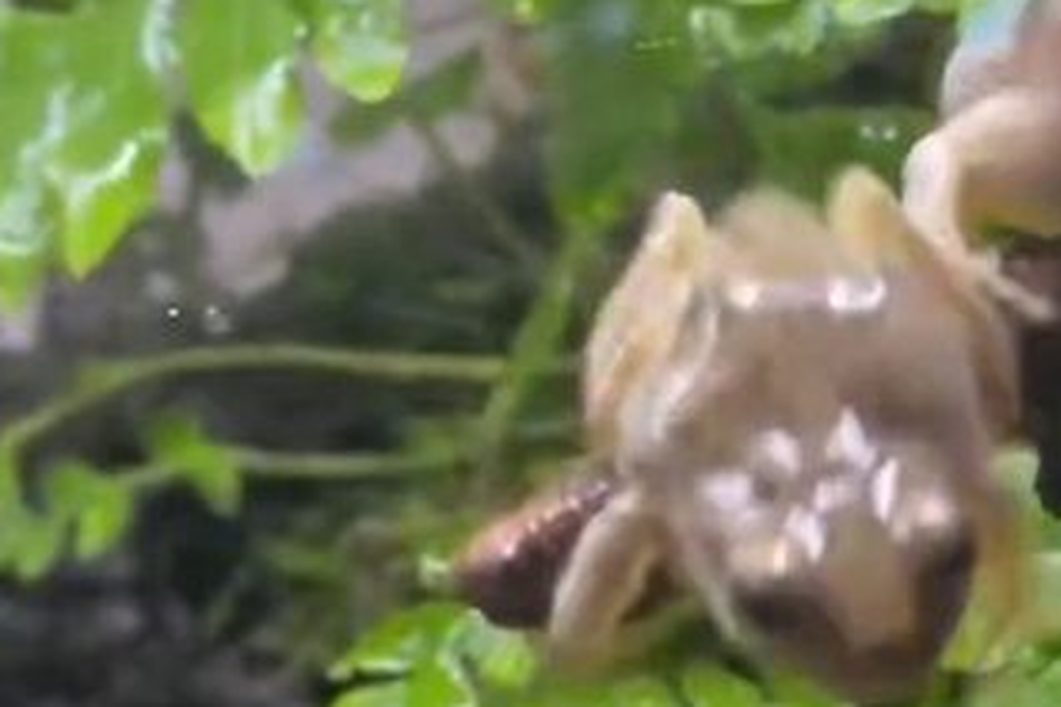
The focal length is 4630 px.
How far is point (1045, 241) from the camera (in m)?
0.294
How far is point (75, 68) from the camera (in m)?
0.401
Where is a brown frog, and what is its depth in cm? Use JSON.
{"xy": [795, 438], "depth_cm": 27.2}
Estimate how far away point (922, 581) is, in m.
0.270
